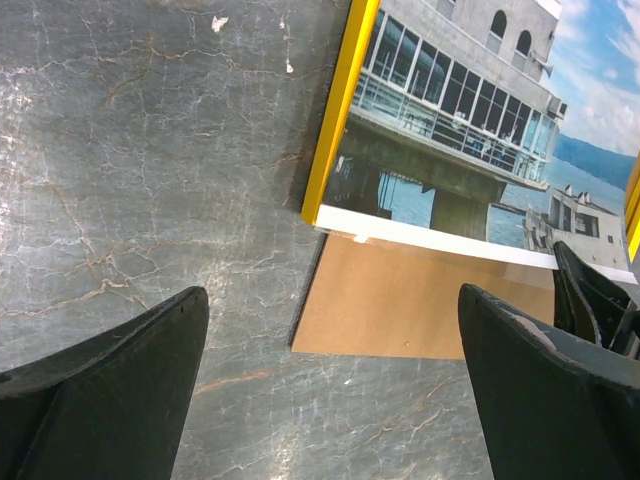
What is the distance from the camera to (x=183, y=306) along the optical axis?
0.412ft

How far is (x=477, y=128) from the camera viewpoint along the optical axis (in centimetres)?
33.3

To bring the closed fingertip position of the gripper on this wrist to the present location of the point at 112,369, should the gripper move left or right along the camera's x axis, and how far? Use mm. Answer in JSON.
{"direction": "left", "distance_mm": 45}

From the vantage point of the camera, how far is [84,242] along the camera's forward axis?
0.810ft

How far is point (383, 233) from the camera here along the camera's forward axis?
0.999ft

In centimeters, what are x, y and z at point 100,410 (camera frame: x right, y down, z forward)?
(-4.2, 3.2, 8.3)

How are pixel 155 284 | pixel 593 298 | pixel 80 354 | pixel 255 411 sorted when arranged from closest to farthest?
pixel 80 354 < pixel 155 284 < pixel 255 411 < pixel 593 298

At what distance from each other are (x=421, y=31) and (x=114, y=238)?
238 mm

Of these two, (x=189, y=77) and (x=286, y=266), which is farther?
(x=286, y=266)

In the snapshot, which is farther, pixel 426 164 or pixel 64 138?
pixel 426 164

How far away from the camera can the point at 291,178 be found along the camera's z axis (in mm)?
293

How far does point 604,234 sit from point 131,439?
0.495m

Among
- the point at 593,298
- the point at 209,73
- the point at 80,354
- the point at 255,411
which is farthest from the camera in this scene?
the point at 593,298

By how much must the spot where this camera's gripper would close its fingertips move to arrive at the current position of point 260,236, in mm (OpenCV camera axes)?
(-44, -21, 146)

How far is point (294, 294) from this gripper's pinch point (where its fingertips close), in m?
0.176

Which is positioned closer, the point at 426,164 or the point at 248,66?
the point at 248,66

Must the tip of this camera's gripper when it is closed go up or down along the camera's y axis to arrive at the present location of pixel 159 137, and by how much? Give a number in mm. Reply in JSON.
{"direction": "up", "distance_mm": 77}

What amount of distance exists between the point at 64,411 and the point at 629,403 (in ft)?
0.288

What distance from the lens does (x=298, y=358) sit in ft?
1.123

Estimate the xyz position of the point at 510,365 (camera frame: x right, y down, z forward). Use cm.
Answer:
(4.6, 3.0, 10.2)

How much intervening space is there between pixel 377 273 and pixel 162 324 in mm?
254

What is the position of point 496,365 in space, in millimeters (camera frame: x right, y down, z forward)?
(46, 33, 110)

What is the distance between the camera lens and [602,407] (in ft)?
0.217

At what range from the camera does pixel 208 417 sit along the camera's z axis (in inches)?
12.59

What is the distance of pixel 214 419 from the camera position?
32.3 cm

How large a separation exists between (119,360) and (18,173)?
183 mm

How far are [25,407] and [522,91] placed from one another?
1.267 ft
